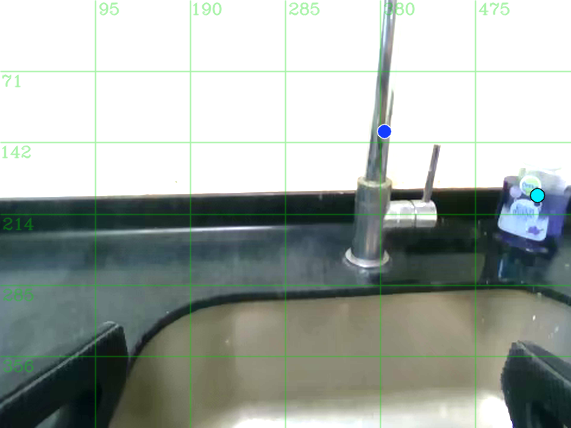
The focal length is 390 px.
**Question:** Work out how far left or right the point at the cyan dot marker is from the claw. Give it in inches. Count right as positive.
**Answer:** 10.0

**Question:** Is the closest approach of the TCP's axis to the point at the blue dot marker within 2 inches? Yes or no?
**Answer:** No.

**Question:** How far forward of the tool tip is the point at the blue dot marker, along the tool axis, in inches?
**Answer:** 12.1

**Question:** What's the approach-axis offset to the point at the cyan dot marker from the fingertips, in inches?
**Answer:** 13.5

